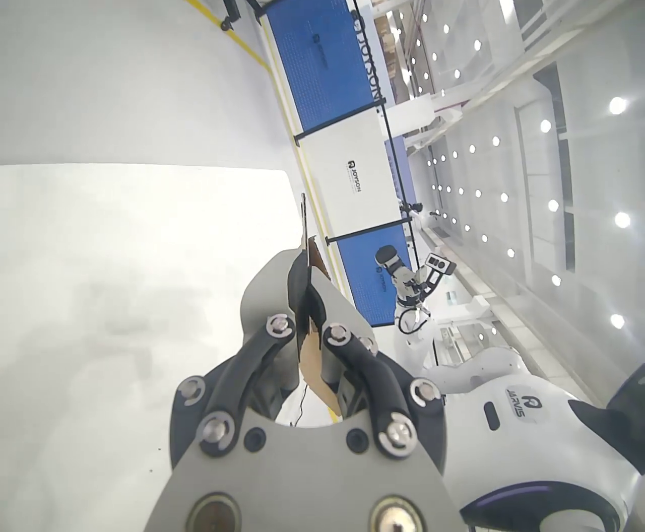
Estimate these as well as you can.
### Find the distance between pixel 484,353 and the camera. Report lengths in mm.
About 672 mm.

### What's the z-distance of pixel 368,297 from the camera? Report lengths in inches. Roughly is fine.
About 142 in.

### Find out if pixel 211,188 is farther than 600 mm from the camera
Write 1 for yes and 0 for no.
0

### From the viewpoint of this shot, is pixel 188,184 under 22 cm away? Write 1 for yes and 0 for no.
0

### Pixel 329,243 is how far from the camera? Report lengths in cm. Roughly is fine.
About 350 cm.

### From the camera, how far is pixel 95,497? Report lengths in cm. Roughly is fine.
About 21 cm.

